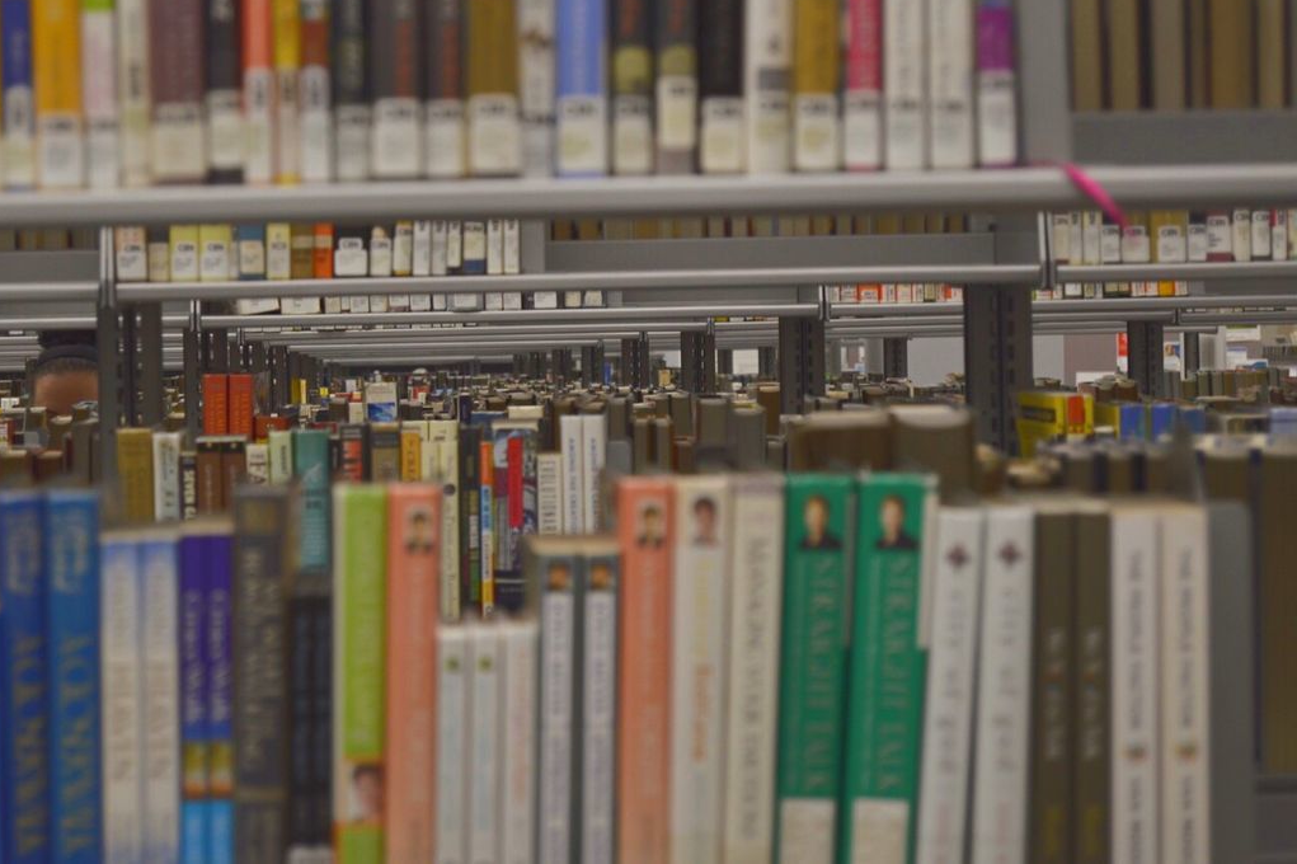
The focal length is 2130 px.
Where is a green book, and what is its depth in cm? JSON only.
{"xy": [886, 670], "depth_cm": 117.2}
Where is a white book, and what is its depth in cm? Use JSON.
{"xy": [698, 667], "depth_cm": 116.8}
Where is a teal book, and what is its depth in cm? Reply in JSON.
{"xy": [814, 660], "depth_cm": 117.4}
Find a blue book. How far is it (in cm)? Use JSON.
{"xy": [73, 671], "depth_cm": 116.5}
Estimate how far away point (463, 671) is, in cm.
116.3
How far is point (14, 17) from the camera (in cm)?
118.4
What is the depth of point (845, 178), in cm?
118.0
